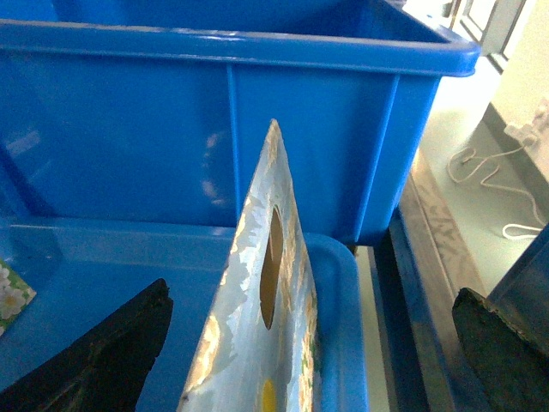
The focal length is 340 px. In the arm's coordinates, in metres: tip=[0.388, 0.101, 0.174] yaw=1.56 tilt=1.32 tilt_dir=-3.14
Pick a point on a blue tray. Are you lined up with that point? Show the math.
Blue tray: pixel (87, 266)
Going straight down, the gripper lands at: (310, 383)
Gap right in the picture ≈ -0.182 m
Gap up in the picture ≈ 0.114 m
Picture right, in the arm's axes = (cos(yaw), sin(yaw)) = (cos(1.56), sin(1.56)) = (0.011, 1.000)
Picture up, in the arm's axes = (-sin(yaw), cos(yaw)) = (-1.000, 0.011)
Move = gap right · picture right + gap up · picture up = -0.182 · (0.011, 1.000) + 0.114 · (-1.000, 0.011) = (-0.116, -0.181) m
Target = tip + move = (0.388, 0.101) + (-0.116, -0.181) = (0.272, -0.080) m
Length of the move = √((-0.116)² + (-0.181)²) = 0.215 m
Lined up (within 0.02 m)? 0.215 ≥ 0.02, so no
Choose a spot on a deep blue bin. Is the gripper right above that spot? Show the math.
Deep blue bin: pixel (132, 105)
Going straight down, the gripper lands at: (310, 383)
Gap right in the picture ≈ -0.108 m
Gap up in the picture ≈ 0.144 m
Picture right, in the arm's axes = (cos(yaw), sin(yaw)) = (cos(1.56), sin(1.56)) = (0.011, 1.000)
Picture up, in the arm's axes = (-sin(yaw), cos(yaw)) = (-1.000, 0.011)
Move = gap right · picture right + gap up · picture up = -0.108 · (0.011, 1.000) + 0.144 · (-1.000, 0.011) = (-0.145, -0.106) m
Target = tip + move = (0.388, 0.101) + (-0.145, -0.106) = (0.243, -0.005) m
Length of the move = √((-0.145)² + (-0.106)²) = 0.180 m
Lined up (within 0.02 m)? 0.180 ≥ 0.02, so no
